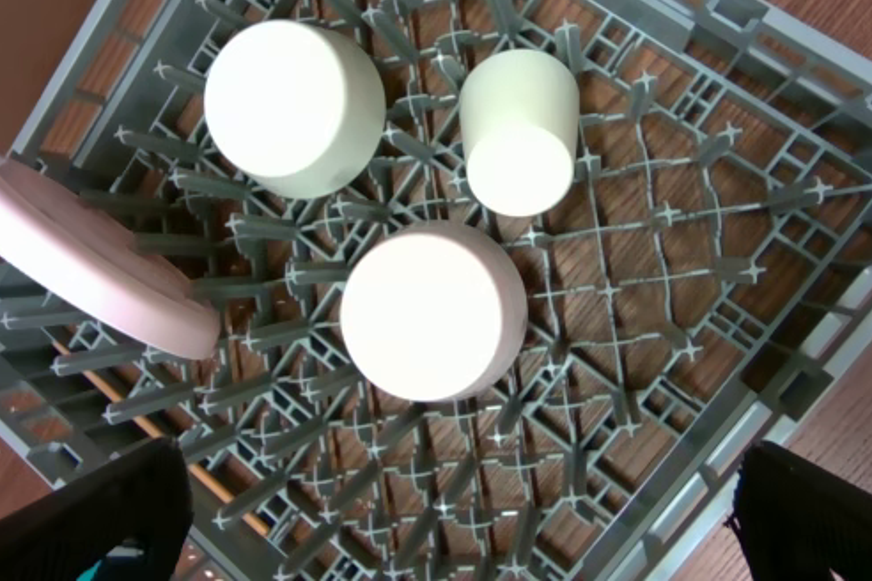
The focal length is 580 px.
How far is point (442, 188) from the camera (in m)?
0.419
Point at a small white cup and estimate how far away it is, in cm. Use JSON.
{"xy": [295, 103], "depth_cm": 35.5}
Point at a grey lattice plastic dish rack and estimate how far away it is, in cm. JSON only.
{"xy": [582, 468], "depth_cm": 37.8}
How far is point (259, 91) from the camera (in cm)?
35.8
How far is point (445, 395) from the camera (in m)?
0.338
